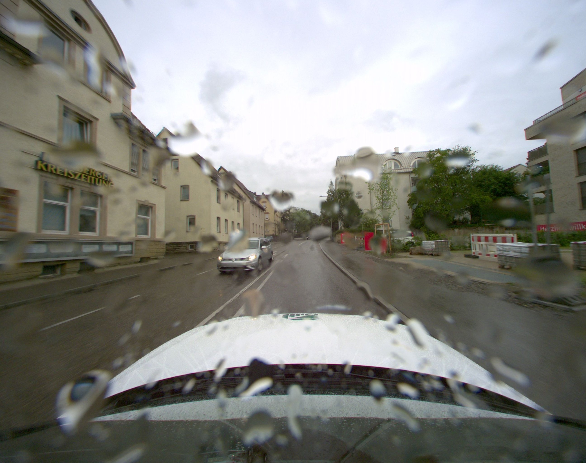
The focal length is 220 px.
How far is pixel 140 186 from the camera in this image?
42.0 feet

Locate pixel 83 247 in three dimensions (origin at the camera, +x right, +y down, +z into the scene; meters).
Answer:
(-9.18, 0.75, 9.43)

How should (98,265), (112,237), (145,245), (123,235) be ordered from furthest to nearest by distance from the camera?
(145,245)
(123,235)
(112,237)
(98,265)

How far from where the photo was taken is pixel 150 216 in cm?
1371

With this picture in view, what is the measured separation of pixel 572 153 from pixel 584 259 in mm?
22061

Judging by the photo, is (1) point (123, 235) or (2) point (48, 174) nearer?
(2) point (48, 174)

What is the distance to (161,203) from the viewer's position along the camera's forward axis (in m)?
14.5

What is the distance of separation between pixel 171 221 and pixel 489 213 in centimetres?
4539

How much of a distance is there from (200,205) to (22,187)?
14.1 meters

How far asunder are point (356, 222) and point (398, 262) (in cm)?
2394

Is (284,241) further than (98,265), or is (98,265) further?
(284,241)

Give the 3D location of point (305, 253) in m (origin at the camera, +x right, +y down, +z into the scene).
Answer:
(0.73, 1.84, 17.90)

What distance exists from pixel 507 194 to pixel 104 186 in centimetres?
4514

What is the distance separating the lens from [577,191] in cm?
1908

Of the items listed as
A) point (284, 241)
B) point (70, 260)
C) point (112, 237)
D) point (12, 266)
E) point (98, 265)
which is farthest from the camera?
point (284, 241)

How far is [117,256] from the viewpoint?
10.9 metres

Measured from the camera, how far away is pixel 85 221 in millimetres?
10649

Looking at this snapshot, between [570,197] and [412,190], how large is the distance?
1658 cm

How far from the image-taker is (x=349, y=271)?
8023mm

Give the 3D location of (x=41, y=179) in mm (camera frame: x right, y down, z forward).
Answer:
(-9403, -1822, 8053)

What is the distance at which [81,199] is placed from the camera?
960 centimetres

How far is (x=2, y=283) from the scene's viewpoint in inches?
276
